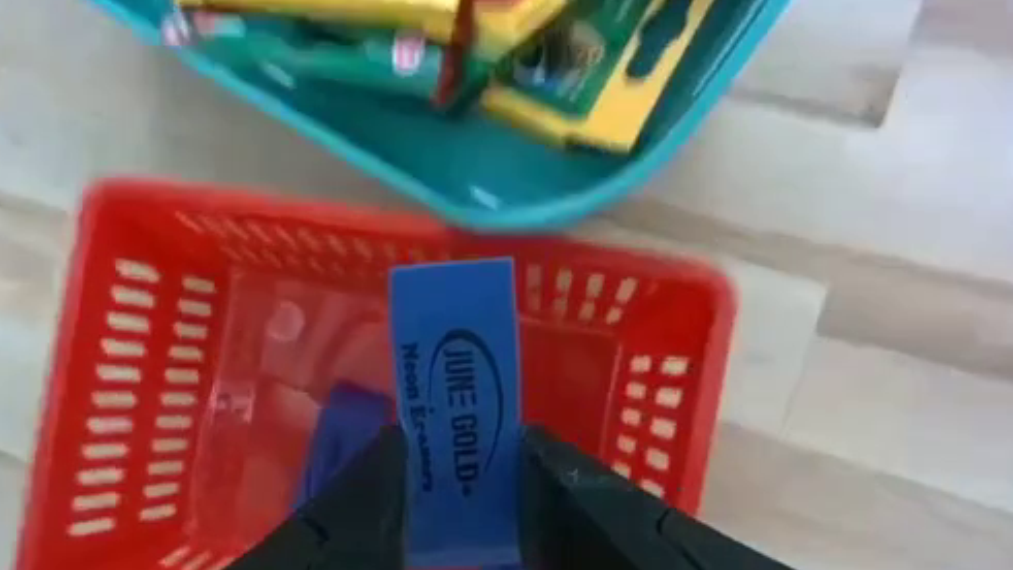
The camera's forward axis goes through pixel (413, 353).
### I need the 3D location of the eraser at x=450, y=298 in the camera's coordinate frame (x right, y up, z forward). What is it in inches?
(0.3, 0.3, 4.1)

